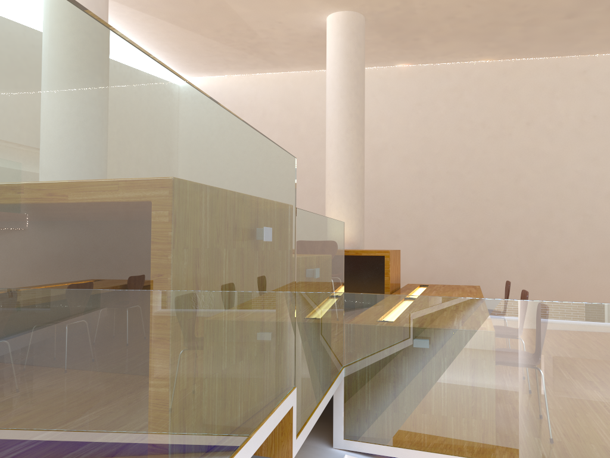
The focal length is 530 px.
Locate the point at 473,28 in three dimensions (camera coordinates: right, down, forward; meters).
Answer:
(1.92, -2.28, 6.02)

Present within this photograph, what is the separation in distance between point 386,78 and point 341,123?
6.66ft

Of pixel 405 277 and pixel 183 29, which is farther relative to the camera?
pixel 405 277

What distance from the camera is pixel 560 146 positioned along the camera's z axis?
6.61 m

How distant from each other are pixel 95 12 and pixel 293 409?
310 centimetres

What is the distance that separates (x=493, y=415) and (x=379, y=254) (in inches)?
90.2

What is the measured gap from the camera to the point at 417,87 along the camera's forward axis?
7.16 meters

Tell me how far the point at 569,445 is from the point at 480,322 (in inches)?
25.9

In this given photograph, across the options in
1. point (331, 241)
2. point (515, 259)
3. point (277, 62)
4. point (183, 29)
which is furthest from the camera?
point (277, 62)

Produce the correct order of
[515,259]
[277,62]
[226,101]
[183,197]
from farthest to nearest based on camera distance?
1. [226,101]
2. [277,62]
3. [515,259]
4. [183,197]

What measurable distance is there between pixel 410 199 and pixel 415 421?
188 inches

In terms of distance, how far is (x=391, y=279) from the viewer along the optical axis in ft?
15.5

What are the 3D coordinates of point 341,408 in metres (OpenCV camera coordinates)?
(0.19, 0.95, 2.79)

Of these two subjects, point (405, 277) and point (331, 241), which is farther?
point (405, 277)

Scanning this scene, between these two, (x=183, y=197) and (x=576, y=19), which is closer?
(x=183, y=197)

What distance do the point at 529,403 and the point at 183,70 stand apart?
6.83 metres

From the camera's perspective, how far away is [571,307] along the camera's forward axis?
2412mm

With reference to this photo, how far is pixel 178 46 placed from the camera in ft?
22.5

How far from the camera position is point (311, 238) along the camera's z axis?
6.63ft

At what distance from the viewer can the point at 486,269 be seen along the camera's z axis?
6.82 meters

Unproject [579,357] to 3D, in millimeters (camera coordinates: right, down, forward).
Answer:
(1242, 581, 2393)

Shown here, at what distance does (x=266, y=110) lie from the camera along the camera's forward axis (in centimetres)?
779

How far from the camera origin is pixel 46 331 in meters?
0.59
